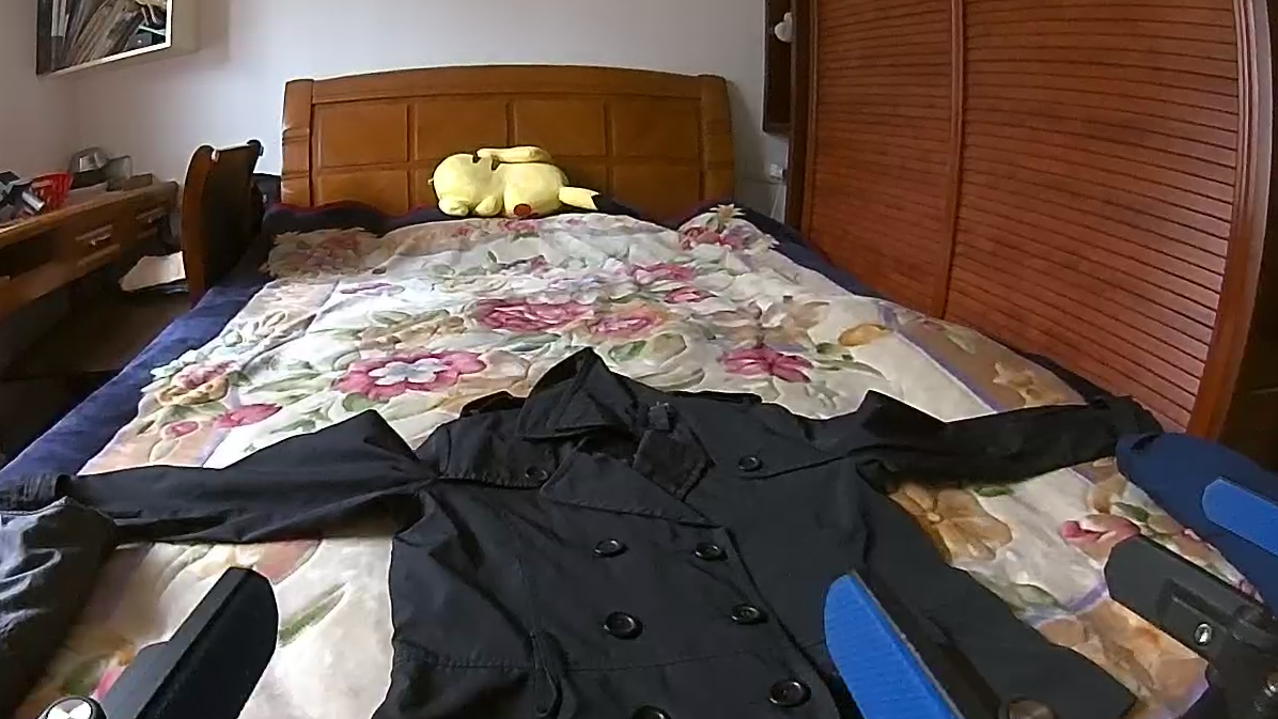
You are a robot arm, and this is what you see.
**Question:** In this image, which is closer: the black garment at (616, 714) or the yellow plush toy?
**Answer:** The black garment

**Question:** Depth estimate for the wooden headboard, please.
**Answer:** 193 cm

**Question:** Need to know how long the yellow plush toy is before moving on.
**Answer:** 37 cm

